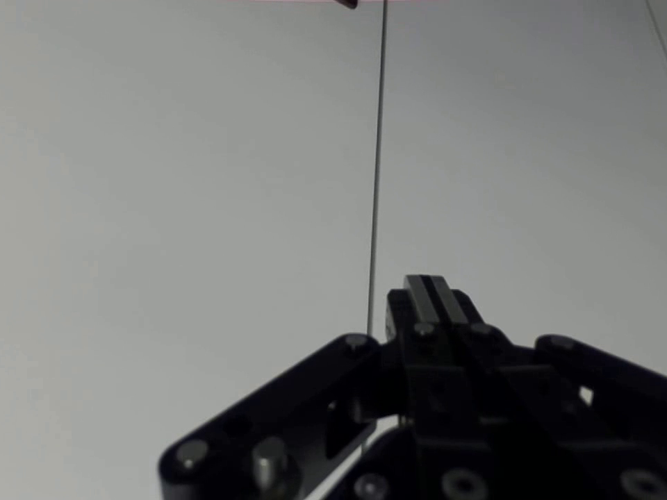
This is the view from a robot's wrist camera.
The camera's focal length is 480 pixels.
The Euclidean distance from the surface at x=440, y=185 to the surface at x=624, y=148 measures 37.7 centimeters.
In this image, the depth of the surface at x=440, y=185 is roughly 45.2 centimeters.
The camera depth at the surface at x=525, y=171 is 52.3 centimeters.
Along the camera's viewing axis, the surface at x=624, y=148 is 66.2 centimeters out.
